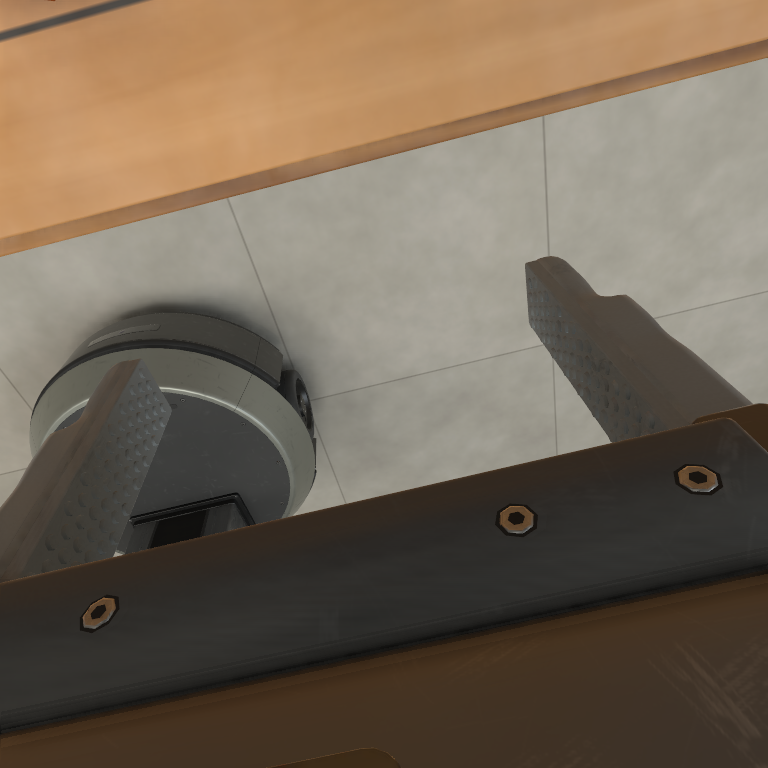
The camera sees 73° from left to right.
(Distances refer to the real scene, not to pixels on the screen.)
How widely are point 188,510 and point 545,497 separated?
1.091 m

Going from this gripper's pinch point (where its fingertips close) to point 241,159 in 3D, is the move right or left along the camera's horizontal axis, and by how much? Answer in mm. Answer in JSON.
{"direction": "left", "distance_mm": 55}

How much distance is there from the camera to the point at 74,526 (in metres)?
0.105

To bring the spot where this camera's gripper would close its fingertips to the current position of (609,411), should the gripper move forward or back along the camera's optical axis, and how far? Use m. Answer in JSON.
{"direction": "back", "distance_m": 0.045}

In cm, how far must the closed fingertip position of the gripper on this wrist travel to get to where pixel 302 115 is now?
14.4

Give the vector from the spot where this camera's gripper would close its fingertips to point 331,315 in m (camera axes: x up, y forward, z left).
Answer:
(0.136, 0.974, 0.101)

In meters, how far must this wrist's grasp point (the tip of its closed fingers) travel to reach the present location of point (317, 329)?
1.004

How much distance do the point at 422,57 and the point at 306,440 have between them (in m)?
0.881

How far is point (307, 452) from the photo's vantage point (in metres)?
1.064

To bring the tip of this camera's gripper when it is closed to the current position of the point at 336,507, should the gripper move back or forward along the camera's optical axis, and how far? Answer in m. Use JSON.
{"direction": "back", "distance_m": 0.084}

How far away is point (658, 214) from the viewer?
1.067 m

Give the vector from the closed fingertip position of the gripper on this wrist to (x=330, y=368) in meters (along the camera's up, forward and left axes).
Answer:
(0.023, 1.049, 0.111)

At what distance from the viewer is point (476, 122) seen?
30.4 centimetres

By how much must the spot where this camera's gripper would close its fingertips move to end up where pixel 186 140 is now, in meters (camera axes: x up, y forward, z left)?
(0.100, 0.090, 0.079)

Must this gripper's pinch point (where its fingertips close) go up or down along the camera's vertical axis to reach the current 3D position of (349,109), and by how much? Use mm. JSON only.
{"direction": "up", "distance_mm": 114}

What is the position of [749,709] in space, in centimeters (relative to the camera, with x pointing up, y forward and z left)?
(-2.5, 4.0, -2.8)

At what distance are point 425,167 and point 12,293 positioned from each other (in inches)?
33.42

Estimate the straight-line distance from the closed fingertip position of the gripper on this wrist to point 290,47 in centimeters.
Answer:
15.4

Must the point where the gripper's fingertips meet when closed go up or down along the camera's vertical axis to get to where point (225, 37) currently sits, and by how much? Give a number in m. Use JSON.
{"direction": "up", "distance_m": 0.135}

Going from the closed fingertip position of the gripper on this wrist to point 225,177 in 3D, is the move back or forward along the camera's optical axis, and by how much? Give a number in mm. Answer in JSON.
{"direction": "forward", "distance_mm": 100}
